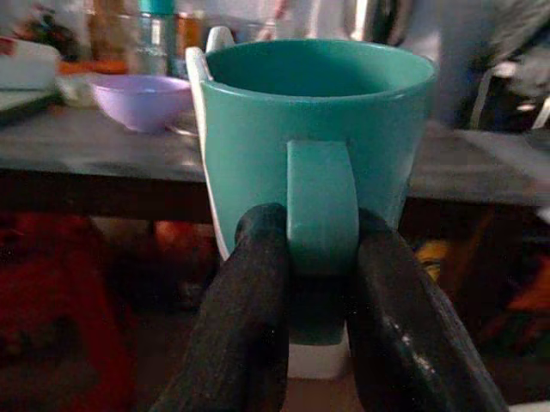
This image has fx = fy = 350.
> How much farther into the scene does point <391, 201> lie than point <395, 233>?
around 1.3 inches
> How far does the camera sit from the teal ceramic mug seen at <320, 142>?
around 3.3 inches
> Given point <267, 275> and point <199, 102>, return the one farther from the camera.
point <199, 102>
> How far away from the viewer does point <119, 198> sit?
around 16.4 inches
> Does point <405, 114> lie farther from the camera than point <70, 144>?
no
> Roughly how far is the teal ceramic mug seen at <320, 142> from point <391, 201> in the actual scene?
around 1.6 inches
